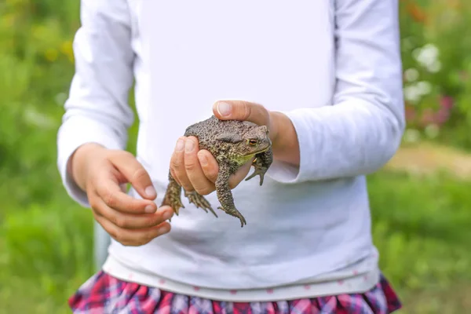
The distance of the spot at pixel x=153, y=264 from the brown toad near x=228, y=158 is about 21.0 cm.
In terms of distance to the camera, between the brown toad and the spot at pixel x=345, y=185 the larger belongs to the spot at pixel x=345, y=185.
The spot at pixel x=153, y=264 sits 110.2 cm from the camera.
The spot at pixel x=203, y=147 sits 95.9 cm from the camera.
Along the camera's viewing axis, the spot at pixel x=114, y=1 is 117.5 cm out.
A string stretched from the spot at pixel x=114, y=1 to the spot at pixel x=203, y=147 would measure 29.5 cm.
